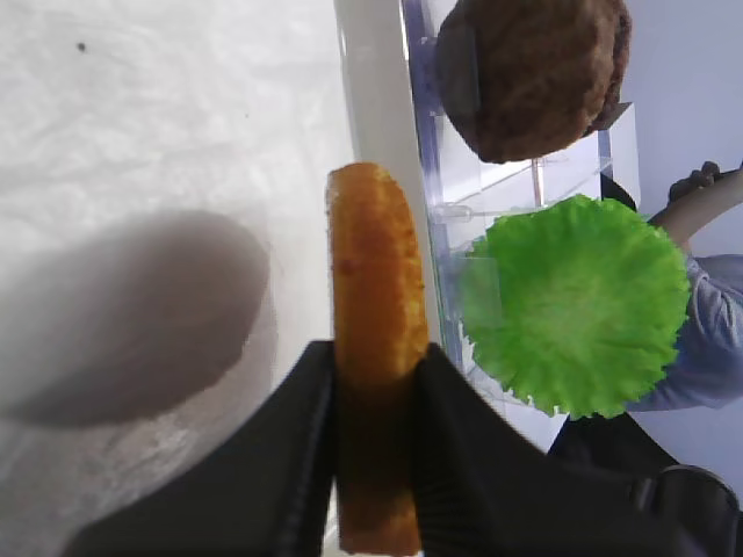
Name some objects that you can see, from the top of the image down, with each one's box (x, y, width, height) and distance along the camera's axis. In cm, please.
brown round object: [435, 0, 184, 162], 25.5 cm
brown round object: [586, 0, 47, 135], 25.3 cm
brown round object: [329, 164, 99, 392], 10.2 cm
bright green lettuce: [460, 196, 230, 222], 30.3 cm

